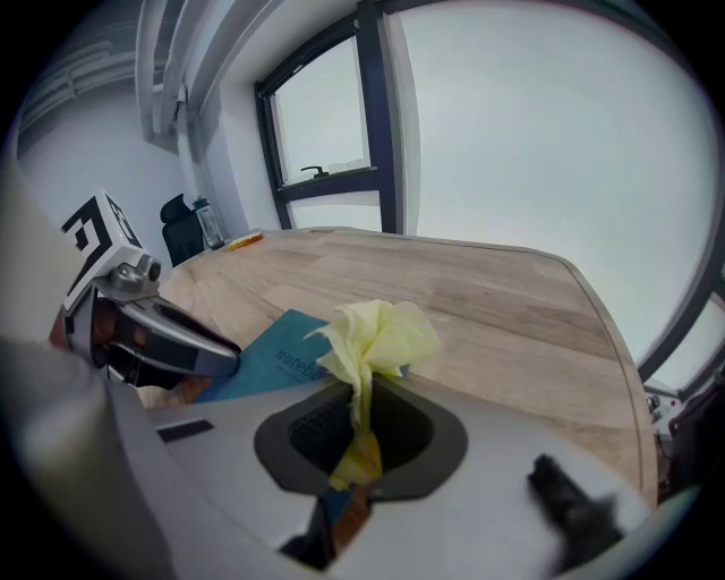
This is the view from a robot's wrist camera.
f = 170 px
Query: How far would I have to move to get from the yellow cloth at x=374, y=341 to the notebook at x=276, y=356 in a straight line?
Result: approximately 9.4 cm
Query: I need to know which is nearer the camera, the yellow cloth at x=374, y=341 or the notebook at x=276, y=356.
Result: the yellow cloth
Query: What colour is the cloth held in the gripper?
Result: The cloth is pale yellow.
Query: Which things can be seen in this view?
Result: In view are a table, a cloth, a notebook, grippers, a marker cube, a bottle, a chair, windows and pipes.
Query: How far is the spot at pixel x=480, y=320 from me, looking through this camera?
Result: approximately 15.7 cm
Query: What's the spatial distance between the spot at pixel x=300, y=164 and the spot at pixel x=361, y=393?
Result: approximately 129.9 cm
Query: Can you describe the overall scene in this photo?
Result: A gripper holds a crumpled cloth over a wooden table in a bright room with large, dark-framed windows. A notebook lies on the table, and another gripper-like device with a black and white marker cube is at the left. A chair stands beyond the far end of the table, near a pale wall with pipes.
